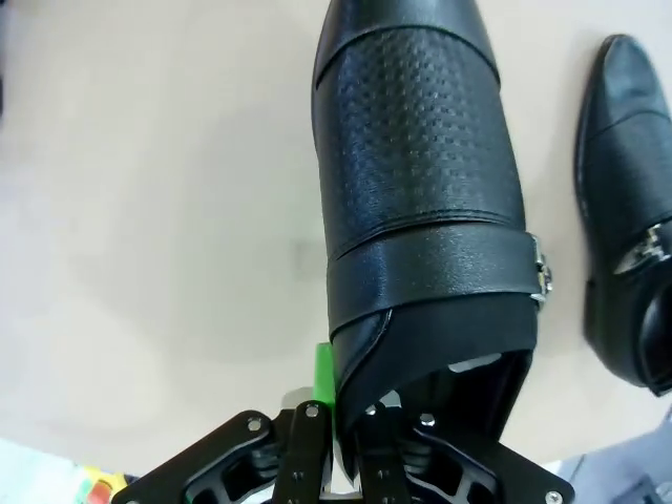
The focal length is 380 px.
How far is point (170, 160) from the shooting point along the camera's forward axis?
25.0 centimetres

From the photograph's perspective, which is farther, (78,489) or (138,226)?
(78,489)

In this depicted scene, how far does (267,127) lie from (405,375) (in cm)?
20.4

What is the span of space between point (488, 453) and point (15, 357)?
0.47 m

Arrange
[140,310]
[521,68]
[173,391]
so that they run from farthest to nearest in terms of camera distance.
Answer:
[173,391] → [140,310] → [521,68]

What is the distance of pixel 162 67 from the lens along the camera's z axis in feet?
0.75

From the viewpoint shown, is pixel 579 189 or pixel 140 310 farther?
pixel 140 310

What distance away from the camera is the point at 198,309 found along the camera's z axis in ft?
0.94

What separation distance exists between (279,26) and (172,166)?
123mm

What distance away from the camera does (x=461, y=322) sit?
0.09 meters

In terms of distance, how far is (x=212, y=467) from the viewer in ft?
0.26

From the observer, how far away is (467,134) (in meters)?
0.09

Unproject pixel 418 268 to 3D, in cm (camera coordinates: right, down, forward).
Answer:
(1.9, 0.2, 8.8)

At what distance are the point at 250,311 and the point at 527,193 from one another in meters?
0.23

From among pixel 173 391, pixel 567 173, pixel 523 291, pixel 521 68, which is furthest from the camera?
pixel 173 391

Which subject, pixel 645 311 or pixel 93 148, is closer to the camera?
pixel 645 311

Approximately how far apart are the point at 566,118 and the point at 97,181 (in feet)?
1.19

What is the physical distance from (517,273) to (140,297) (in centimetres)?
28.5

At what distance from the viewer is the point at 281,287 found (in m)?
0.28

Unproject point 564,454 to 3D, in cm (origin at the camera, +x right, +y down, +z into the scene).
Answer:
(26.4, 22.5, 34.3)

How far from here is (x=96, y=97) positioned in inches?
9.17

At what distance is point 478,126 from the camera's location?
9.4 cm

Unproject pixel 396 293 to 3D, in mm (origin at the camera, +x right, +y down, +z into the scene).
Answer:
(14, 8, 89)
